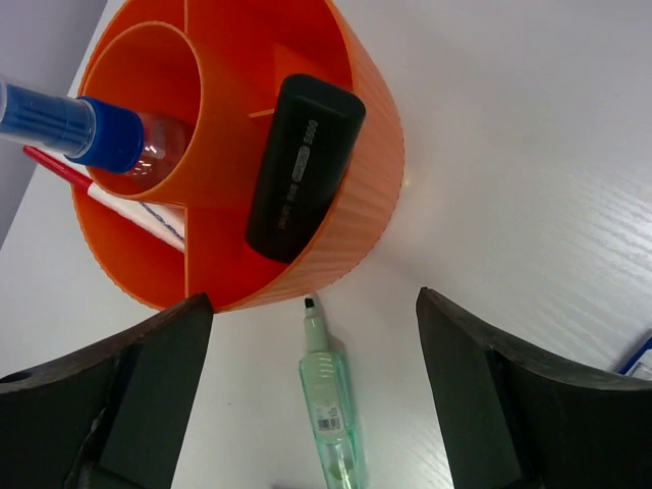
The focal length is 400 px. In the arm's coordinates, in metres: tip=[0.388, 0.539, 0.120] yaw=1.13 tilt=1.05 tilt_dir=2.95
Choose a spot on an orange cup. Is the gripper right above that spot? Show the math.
Orange cup: at (164, 53)
Spot straight below the gripper: (376, 298)
Offset right in the picture: about -0.044 m
Offset up in the picture: about 0.091 m
Picture right, in the arm's axes = (cos(yaw), sin(yaw)) = (cos(1.13), sin(1.13)) = (0.427, 0.904)
Picture up, in the arm's axes = (-sin(yaw), cos(yaw)) = (-0.904, 0.427)
Move = offset right * picture right + offset up * picture up = -0.044 * (0.427, 0.904) + 0.091 * (-0.904, 0.427) = (-0.101, -0.001) m
Goal = tip + move = (0.388, 0.539) + (-0.101, -0.001) = (0.287, 0.538) m
Length of the move = sqrt((-0.101)^2 + (-0.001)^2) = 0.101 m
Lined up (within 0.02 m)? 0.101 >= 0.02, so no
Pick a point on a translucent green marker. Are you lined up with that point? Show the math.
Translucent green marker: at (322, 367)
Spot straight below the gripper: (376, 298)
Offset right in the picture: about -0.030 m
Offset up in the picture: about -0.037 m
Picture right, in the arm's axes = (cos(yaw), sin(yaw)) = (cos(1.13), sin(1.13)) = (0.427, 0.904)
Picture up, in the arm's axes = (-sin(yaw), cos(yaw)) = (-0.904, 0.427)
Move = offset right * picture right + offset up * picture up = -0.030 * (0.427, 0.904) + (-0.037) * (-0.904, 0.427) = (0.021, -0.043) m
Goal = tip + move = (0.388, 0.539) + (0.021, -0.043) = (0.409, 0.496) m
Length of the move = sqrt(0.021^2 + (-0.043)^2) = 0.048 m
Lined up (within 0.02 m)? 0.048 >= 0.02, so no
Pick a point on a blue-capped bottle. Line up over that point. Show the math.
Blue-capped bottle: at (137, 145)
Spot straight below the gripper: (376, 298)
Offset right in the picture: about -0.043 m
Offset up in the picture: about 0.051 m
Picture right, in the arm's axes = (cos(yaw), sin(yaw)) = (cos(1.13), sin(1.13)) = (0.427, 0.904)
Picture up, in the arm's axes = (-sin(yaw), cos(yaw)) = (-0.904, 0.427)
Move = offset right * picture right + offset up * picture up = -0.043 * (0.427, 0.904) + 0.051 * (-0.904, 0.427) = (-0.064, -0.017) m
Goal = tip + move = (0.388, 0.539) + (-0.064, -0.017) = (0.324, 0.522) m
Length of the move = sqrt((-0.064)^2 + (-0.017)^2) = 0.066 m
Lined up already (within 0.02 m)? 0.066 >= 0.02, so no
